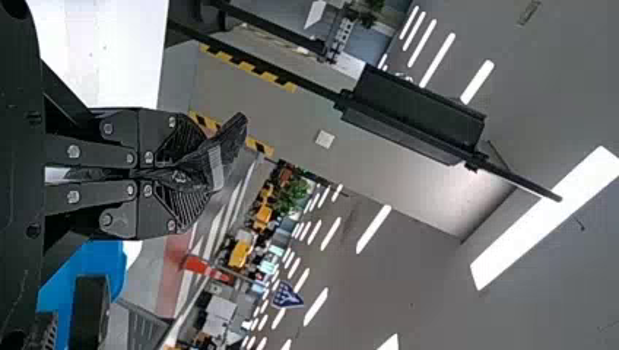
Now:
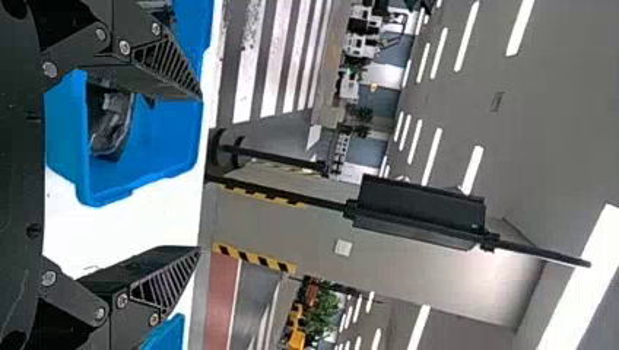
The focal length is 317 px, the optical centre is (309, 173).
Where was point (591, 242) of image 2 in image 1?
[568, 179]
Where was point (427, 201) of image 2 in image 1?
[425, 108]
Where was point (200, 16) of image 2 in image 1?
out of view
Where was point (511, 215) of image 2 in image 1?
[498, 139]
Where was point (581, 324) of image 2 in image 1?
[524, 245]
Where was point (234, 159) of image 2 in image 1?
[221, 18]
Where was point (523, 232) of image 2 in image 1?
[502, 156]
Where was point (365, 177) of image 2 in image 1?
[368, 67]
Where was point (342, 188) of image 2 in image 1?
[337, 77]
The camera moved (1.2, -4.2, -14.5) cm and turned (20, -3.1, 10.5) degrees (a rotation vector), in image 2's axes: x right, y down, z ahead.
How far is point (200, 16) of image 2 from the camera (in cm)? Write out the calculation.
Match in image 1: out of view, so can't triangulate
Estimated depth ≈ 48.0 cm
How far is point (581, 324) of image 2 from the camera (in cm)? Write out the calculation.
Match in image 1: (524, 245)
Lens distortion: small
With the camera's turn undone = (524, 245) rotated by (-20, 3.1, -10.5) degrees = (605, 329)
Parallax in x = 605 - 581 = 24 px
Pixels from centre = 605 - 309 = 296 px
Depth = (focal length * move right - pixels from centre * move ahead) / parallax = (317 * 1.2 - 296 * (-14.5)) / 24 = (380.4 - (-4292)) / 24 = 4672.4 / 24 = 194.7 cm
